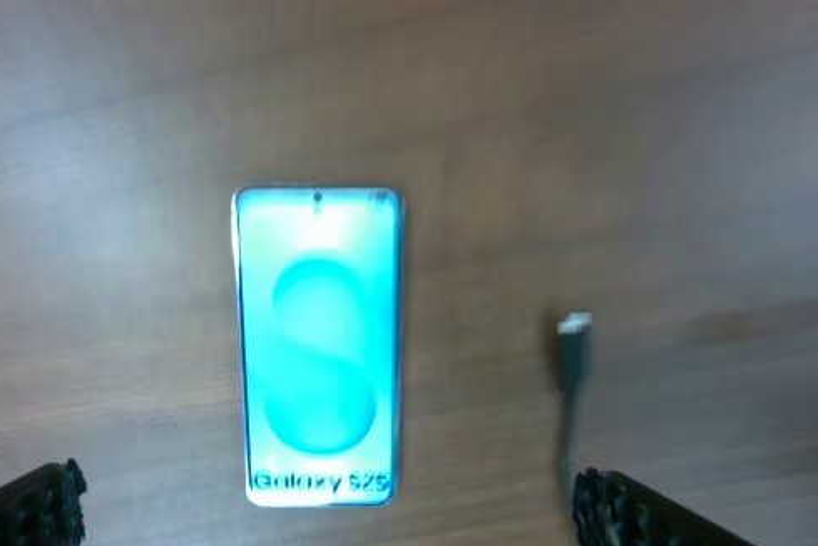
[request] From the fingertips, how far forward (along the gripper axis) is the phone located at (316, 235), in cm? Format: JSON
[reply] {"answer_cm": 14.5}
